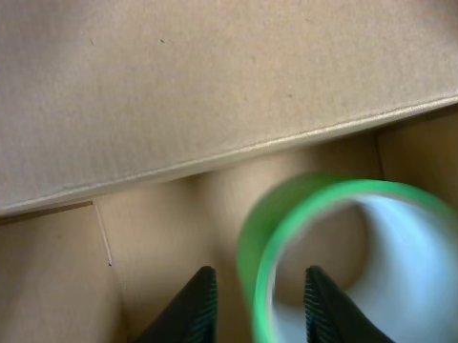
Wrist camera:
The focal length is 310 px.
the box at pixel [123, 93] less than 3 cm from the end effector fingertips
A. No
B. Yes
A

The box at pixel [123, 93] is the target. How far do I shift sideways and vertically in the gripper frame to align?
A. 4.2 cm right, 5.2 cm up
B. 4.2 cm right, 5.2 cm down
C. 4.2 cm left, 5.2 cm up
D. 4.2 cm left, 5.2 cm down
C

